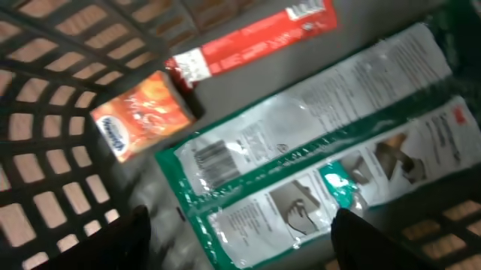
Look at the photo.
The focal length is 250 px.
To approach the red bar wrapper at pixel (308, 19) from its side facing away from the gripper, should you come in from the left or right, in the camera's view? -> Right.
After img = np.flipud(img), which side of the red bar wrapper is the orange-edged packet at pixel (146, 115) on, left or right? -> Left.
To bring the orange-edged packet at pixel (146, 115) to the middle of the view, should the viewport pan right or left? -> Left.
A graduated filter darkens the photo progressively toward its bottom edge. Which of the orange-edged packet at pixel (146, 115) or the red bar wrapper gets darkened more? -> The orange-edged packet.
